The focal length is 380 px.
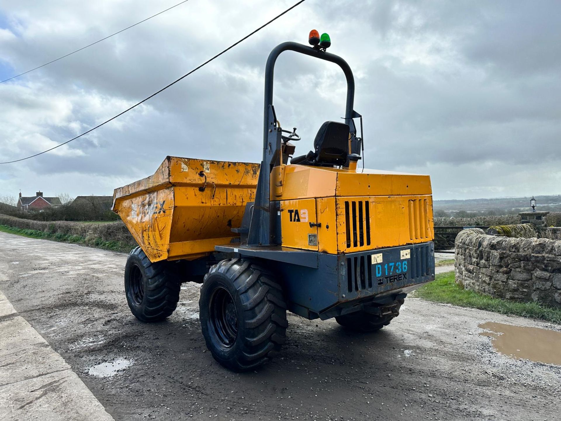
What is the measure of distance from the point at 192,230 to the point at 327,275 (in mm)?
2376

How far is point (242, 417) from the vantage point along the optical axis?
310 cm

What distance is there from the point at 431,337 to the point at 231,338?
2.62m

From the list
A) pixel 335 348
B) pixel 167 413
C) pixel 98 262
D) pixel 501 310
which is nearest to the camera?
pixel 167 413

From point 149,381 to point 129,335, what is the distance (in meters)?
1.61

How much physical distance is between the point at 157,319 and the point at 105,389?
2.09 meters

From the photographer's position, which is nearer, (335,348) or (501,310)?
(335,348)

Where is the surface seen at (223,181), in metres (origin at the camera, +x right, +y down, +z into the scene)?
(-0.76, -0.39, 5.09)

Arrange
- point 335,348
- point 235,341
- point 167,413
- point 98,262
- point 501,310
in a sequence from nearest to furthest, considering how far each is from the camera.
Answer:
point 167,413
point 235,341
point 335,348
point 501,310
point 98,262

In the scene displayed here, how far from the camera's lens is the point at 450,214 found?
78.2 feet

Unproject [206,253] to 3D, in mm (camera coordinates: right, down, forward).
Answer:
(-1033, 603, 5297)

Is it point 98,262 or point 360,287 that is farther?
point 98,262

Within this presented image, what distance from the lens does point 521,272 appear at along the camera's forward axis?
632 cm

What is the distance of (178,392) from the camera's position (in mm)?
3527

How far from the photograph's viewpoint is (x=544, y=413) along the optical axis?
10.2 ft

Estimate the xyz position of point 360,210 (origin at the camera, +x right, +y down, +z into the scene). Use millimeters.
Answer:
(732, 4, 3482)

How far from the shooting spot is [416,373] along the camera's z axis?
3.85 meters

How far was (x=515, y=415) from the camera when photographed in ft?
10.1

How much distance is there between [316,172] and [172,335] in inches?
124

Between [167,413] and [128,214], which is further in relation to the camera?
[128,214]

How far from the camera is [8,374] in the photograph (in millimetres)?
3961

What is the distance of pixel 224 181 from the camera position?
5105 millimetres

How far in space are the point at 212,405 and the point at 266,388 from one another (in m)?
0.56
